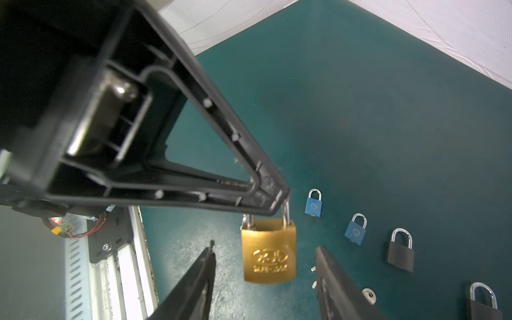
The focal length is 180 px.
Would cropping away the right half of this picture keep the silver shackle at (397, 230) in view?
[1] no
[2] yes
-> [1]
Viewed from the camera, which direction does the silver shackle move if it trades places with the brass padlock: left or right?
[1] left
[2] right
-> [1]
Comparing closeness to the camera, which of these claims is a mistake: the silver shackle is nearer or the brass padlock is nearer?
[1] the silver shackle is nearer
[2] the brass padlock is nearer
-> [1]
If the silver shackle and the brass padlock were towed in a line straight toward the camera, would the brass padlock be in front?
[1] yes
[2] no
-> [1]
